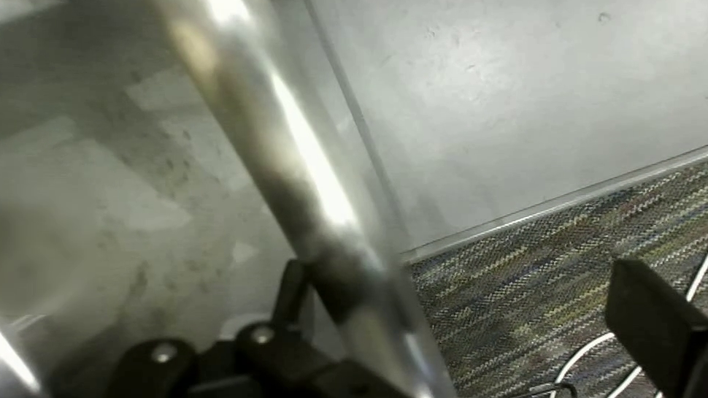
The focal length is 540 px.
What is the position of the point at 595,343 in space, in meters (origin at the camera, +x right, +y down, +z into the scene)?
(0.484, 0.289, 1.052)

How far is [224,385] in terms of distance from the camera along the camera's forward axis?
0.354ft

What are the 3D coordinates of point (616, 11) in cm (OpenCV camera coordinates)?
(40.7, -29.1, 83.5)

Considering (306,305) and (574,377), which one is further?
(574,377)

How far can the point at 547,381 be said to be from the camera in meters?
1.09

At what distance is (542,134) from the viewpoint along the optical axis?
0.91 meters

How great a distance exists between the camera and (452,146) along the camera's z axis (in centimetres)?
91.6

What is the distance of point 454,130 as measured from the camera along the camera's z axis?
90.5 cm

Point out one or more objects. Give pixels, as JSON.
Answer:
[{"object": "metal handle", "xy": [292, 149]}]

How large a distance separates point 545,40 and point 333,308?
32.65 inches

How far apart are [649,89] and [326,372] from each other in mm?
946

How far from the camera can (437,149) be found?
91.8 cm

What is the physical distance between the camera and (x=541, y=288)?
3.320 ft

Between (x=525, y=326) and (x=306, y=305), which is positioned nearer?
(x=306, y=305)

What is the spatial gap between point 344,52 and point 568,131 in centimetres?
40.0

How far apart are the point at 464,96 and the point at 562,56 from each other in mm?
164

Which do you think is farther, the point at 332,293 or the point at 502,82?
the point at 502,82

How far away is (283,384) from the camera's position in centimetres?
10.0
